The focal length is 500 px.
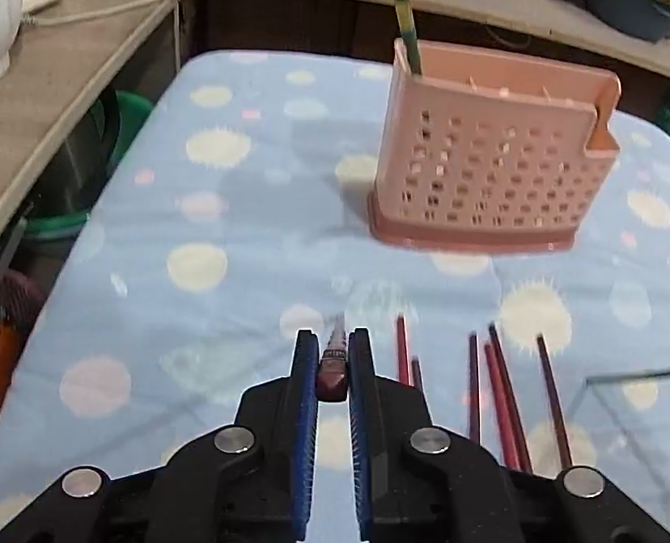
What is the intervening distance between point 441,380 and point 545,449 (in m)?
0.086

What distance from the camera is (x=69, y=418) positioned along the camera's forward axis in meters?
0.268

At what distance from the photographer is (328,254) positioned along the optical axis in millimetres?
376

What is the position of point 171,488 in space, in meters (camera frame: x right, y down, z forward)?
(-0.024, 0.032, 0.065)

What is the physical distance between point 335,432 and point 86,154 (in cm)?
55.5

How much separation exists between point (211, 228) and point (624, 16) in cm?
88.1

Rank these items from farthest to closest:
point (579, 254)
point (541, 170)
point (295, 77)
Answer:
point (295, 77)
point (579, 254)
point (541, 170)

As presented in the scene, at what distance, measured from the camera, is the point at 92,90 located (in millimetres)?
384

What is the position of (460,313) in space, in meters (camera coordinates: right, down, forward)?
(0.090, 0.032, 0.353)

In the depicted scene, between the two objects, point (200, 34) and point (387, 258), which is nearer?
point (387, 258)

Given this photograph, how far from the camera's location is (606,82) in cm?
33.9

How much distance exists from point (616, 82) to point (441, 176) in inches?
6.78

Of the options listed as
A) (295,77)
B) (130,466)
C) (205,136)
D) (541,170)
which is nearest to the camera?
(130,466)

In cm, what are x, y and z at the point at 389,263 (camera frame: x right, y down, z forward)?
(4.2, -0.6, 37.8)

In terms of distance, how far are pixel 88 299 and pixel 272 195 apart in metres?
0.173

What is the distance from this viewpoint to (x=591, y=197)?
0.365m

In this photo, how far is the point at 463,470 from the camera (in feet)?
0.232

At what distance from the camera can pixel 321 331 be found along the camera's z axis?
13.15 inches

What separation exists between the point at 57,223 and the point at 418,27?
66.1 centimetres

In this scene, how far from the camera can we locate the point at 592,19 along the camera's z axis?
796mm

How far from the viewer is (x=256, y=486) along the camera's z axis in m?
0.074

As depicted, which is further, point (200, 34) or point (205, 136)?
point (200, 34)

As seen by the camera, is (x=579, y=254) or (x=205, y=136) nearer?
(x=579, y=254)
